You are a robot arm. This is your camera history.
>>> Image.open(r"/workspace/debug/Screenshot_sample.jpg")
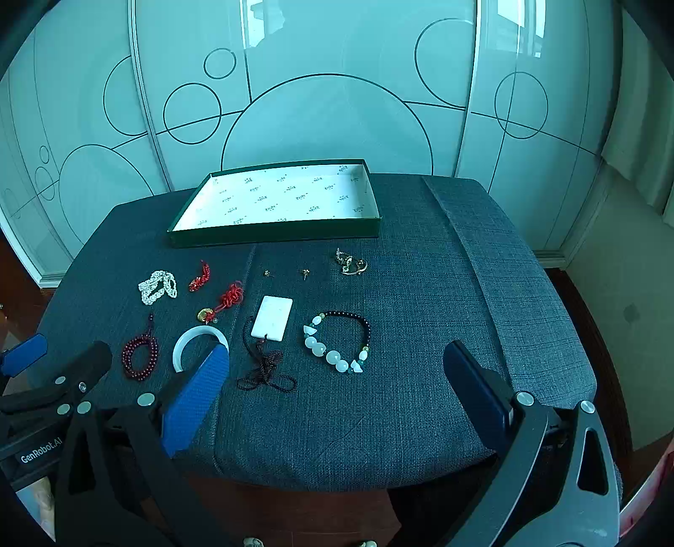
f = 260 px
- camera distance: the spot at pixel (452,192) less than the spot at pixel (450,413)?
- No
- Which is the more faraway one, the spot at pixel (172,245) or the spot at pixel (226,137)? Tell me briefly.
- The spot at pixel (226,137) is the farther one.
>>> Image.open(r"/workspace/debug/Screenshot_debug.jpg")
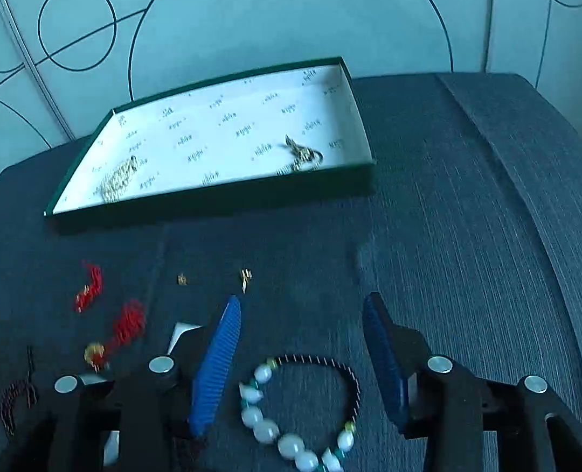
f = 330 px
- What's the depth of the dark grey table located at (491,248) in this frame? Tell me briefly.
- About 21.1 cm.
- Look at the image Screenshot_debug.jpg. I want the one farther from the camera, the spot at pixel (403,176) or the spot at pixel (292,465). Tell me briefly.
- The more distant is the spot at pixel (403,176).
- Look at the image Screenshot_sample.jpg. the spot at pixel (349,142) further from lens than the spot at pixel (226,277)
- Yes
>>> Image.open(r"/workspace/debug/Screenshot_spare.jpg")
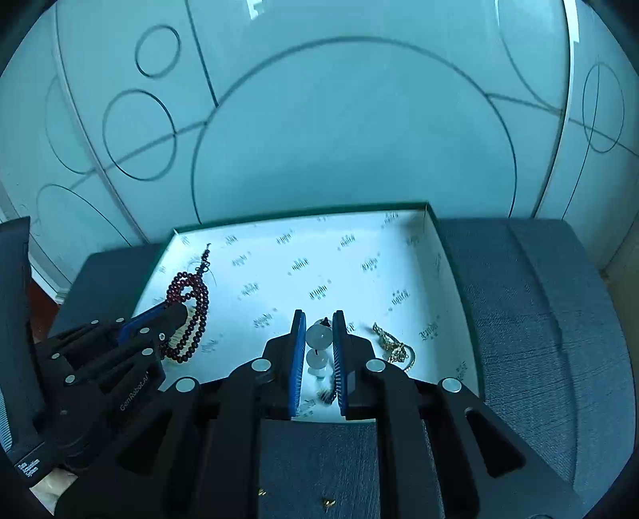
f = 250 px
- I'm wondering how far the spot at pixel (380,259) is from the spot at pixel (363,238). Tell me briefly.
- ~3.6 cm
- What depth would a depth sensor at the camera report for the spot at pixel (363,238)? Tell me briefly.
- That's 27.1 cm.
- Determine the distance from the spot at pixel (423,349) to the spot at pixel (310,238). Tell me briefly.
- Looks like 17.1 cm.
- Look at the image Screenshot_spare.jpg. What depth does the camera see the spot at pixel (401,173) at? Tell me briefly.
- Around 27.7 cm.
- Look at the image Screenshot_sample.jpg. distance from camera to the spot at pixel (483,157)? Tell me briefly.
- About 52.2 cm.
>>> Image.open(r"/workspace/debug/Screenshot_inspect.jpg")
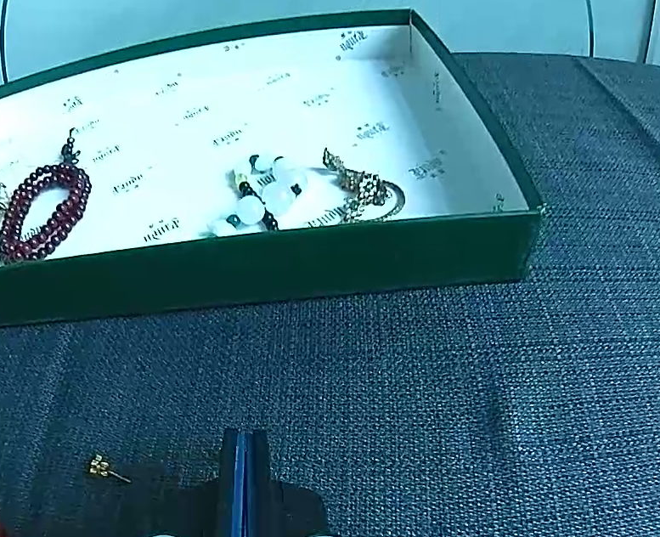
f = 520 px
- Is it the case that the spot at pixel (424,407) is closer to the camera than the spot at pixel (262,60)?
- Yes
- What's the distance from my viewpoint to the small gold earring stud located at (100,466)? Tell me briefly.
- Approximately 15.2 cm.
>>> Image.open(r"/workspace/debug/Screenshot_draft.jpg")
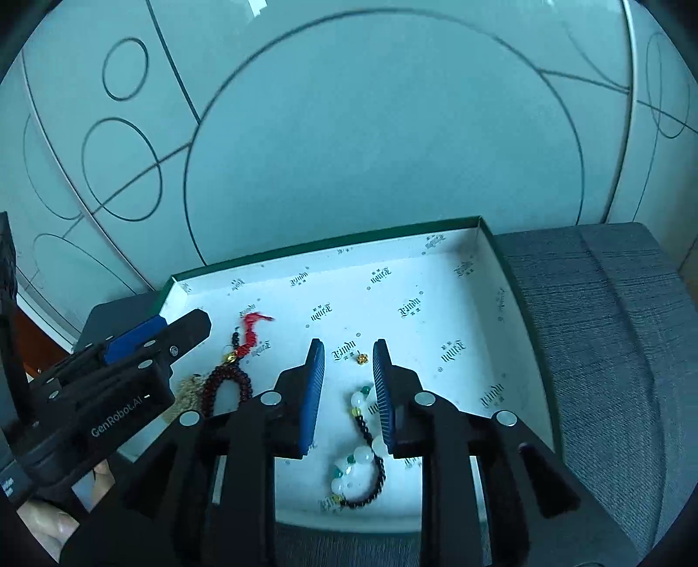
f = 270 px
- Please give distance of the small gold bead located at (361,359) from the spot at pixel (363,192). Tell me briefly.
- About 15.2 cm, straight-line.
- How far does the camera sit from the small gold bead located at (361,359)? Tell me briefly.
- The depth is 18.6 cm.
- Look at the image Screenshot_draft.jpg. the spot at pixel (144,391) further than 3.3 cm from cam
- Yes
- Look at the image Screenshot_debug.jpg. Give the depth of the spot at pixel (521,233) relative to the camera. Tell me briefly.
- The camera is 21.2 cm from the spot at pixel (521,233).
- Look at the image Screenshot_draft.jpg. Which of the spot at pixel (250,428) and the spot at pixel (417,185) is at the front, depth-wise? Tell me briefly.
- That would be the spot at pixel (250,428).
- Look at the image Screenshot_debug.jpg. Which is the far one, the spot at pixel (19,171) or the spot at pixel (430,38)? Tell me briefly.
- The spot at pixel (19,171) is further away.
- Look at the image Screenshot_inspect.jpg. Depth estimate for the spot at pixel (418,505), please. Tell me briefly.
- I'd say 14.2 cm.
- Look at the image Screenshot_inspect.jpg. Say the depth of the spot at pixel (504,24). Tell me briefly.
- 36.8 cm from the camera.
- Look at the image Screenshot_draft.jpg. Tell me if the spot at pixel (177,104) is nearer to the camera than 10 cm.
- No
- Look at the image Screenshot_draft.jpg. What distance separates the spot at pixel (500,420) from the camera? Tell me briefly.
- Roughly 6.3 cm.
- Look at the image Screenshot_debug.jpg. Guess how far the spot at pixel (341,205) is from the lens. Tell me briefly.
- It's about 26.0 cm away.
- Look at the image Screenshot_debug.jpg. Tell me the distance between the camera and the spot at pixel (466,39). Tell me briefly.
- The spot at pixel (466,39) sits about 36.6 cm away.
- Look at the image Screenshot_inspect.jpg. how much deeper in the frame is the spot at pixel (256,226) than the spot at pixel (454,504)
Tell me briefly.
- 8.1 cm.
